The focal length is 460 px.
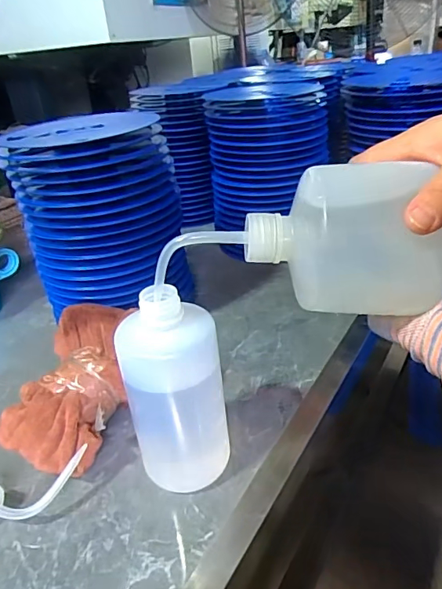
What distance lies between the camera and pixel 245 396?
457 millimetres

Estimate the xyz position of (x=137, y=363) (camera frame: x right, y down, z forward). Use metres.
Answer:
(-0.055, 0.045, 0.307)

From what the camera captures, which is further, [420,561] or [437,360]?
[420,561]

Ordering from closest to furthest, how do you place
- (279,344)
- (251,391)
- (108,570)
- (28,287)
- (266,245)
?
(266,245) → (108,570) → (251,391) → (279,344) → (28,287)

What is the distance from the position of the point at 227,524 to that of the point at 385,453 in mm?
629

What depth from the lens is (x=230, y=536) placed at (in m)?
0.334

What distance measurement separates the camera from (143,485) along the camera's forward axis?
378 mm

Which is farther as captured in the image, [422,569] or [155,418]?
[422,569]

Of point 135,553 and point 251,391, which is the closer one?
point 135,553

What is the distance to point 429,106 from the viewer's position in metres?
2.004

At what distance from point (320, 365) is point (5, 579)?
12.65 inches

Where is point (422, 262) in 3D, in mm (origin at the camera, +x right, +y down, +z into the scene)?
(116, -18, 264)

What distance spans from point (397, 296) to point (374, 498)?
0.671 meters

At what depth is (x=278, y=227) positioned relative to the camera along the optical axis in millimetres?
288

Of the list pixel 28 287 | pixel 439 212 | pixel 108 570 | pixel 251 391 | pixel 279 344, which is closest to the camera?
pixel 439 212

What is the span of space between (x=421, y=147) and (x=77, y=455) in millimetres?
328

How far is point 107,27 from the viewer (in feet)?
7.938

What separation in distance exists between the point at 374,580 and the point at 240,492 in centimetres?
52.0

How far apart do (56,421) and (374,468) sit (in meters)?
0.660

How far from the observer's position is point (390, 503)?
0.813m

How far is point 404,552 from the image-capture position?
76.1cm

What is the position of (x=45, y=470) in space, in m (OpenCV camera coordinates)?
(-0.140, 0.141, 0.379)

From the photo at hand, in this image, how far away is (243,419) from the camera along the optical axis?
0.430 metres
